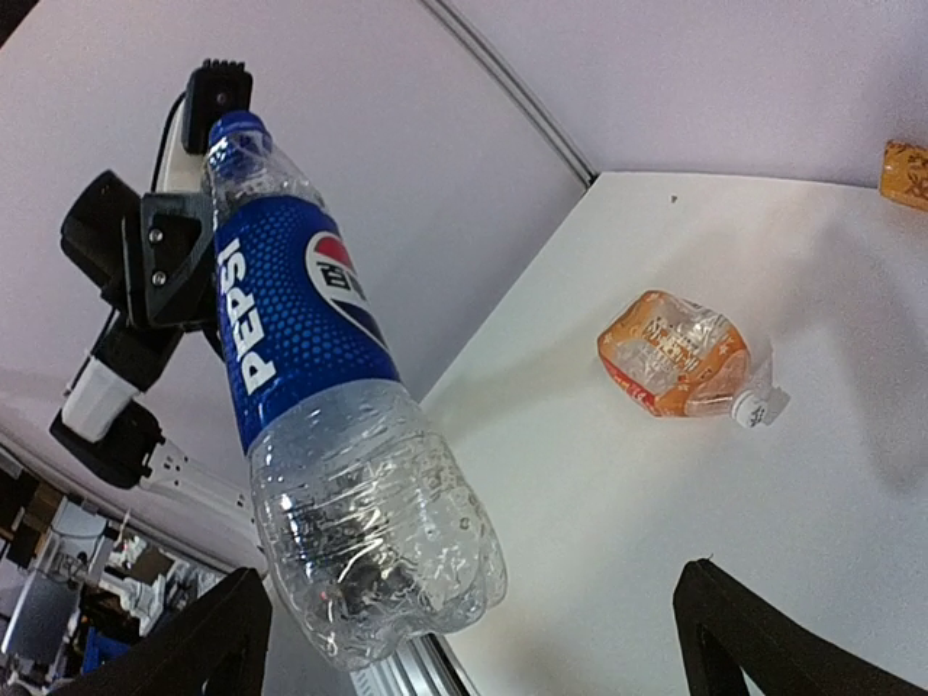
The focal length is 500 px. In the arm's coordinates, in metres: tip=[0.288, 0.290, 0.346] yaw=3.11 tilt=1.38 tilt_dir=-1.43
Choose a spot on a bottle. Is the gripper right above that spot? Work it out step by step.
Bottle: at (379, 537)
Where the gripper would land: (778, 679)
Error right in the picture ≈ -0.015 m
Error up in the picture ≈ 0.016 m
Picture right, in the arm's axes = (cos(yaw), sin(yaw)) = (cos(3.11), sin(3.11)) = (-1.000, 0.032)
Picture up, in the arm's axes = (-sin(yaw), cos(yaw)) = (-0.032, -1.000)
Move = error right · picture right + error up · picture up = -0.015 · (-1.000, 0.032) + 0.016 · (-0.032, -1.000) = (0.014, -0.016) m
New position = tip + move = (0.288, 0.290) + (0.014, -0.016) = (0.302, 0.274) m
Distance to move = √(0.014² + (-0.016)²) = 0.021 m
Lined up (within 0.02 m)? 0.021 ≥ 0.02, so no
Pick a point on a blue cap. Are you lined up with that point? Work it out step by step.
Blue cap: at (237, 122)
Where the gripper would land: (778, 679)
Error right in the picture ≈ -0.040 m
Error up in the picture ≈ 0.180 m
Picture right, in the arm's axes = (cos(yaw), sin(yaw)) = (cos(3.11), sin(3.11)) = (-1.000, 0.032)
Picture up, in the arm's axes = (-sin(yaw), cos(yaw)) = (-0.032, -1.000)
Move = error right · picture right + error up · picture up = -0.040 · (-1.000, 0.032) + 0.180 · (-0.032, -1.000) = (0.034, -0.181) m
New position = tip + move = (0.288, 0.290) + (0.034, -0.181) = (0.322, 0.109) m
Distance to move = √(0.034² + (-0.181)²) = 0.184 m
Lined up (within 0.02 m)? 0.184 ≥ 0.02, so no
